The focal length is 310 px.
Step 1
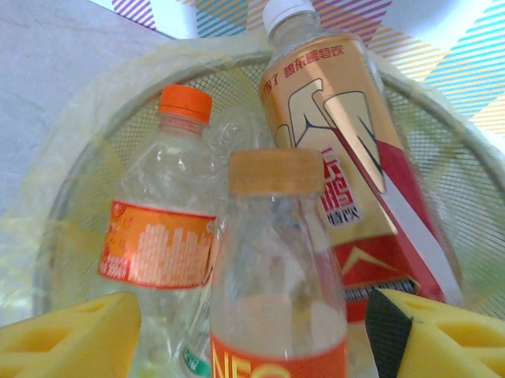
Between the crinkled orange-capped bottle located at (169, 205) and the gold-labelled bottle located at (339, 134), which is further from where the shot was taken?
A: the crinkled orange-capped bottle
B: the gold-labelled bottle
A
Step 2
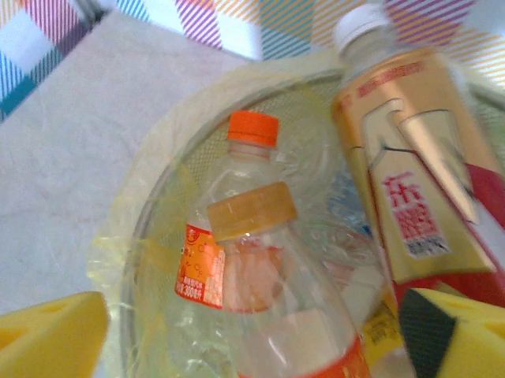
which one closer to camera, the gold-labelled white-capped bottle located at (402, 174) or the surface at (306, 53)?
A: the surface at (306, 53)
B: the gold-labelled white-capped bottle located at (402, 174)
B
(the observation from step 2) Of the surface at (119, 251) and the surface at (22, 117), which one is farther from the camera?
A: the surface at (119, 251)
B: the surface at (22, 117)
B
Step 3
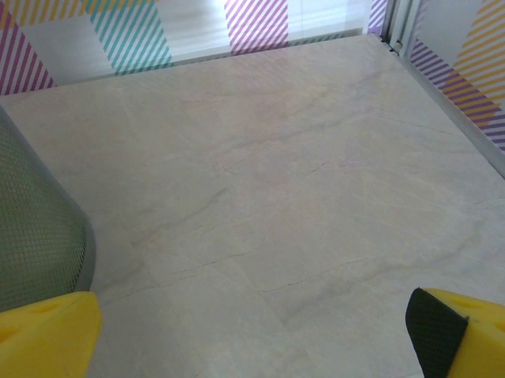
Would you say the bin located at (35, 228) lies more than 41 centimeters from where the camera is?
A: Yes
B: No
B
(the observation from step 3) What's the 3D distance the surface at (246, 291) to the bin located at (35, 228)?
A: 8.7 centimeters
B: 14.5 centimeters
B
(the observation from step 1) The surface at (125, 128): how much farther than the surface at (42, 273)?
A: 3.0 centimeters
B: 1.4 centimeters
A
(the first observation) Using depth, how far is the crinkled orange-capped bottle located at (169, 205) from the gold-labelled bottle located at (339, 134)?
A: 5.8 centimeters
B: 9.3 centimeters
B
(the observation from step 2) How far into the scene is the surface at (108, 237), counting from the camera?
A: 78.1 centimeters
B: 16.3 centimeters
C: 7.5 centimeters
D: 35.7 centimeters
B
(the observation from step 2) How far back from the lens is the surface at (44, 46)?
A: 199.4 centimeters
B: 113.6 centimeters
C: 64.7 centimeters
C
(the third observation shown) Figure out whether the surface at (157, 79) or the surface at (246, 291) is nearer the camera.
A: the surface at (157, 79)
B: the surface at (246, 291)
B
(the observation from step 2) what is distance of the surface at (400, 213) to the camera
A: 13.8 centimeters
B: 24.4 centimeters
A
